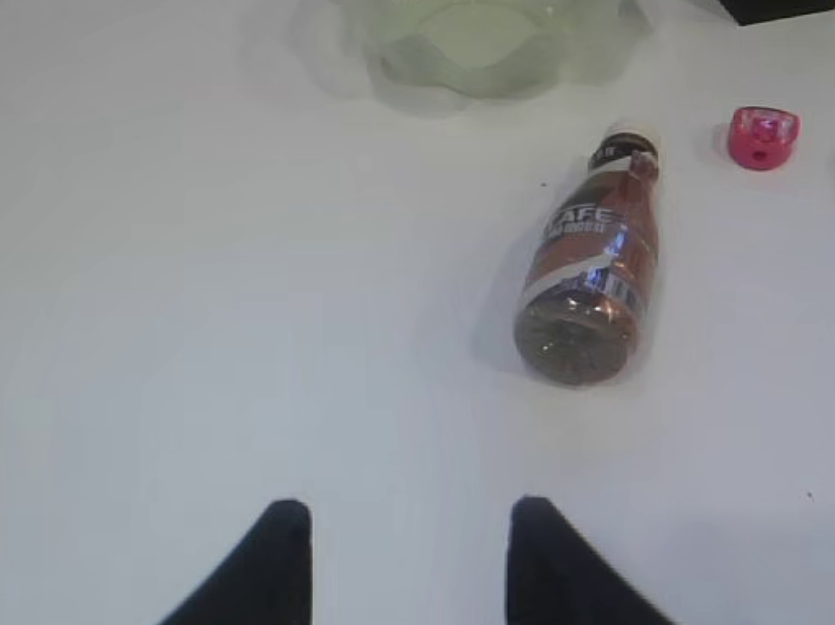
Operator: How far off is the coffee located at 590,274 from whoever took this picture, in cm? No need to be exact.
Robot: Looking through the camera, the coffee located at 590,274 is about 36 cm away.
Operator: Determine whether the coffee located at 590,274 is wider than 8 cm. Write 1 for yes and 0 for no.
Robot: 0
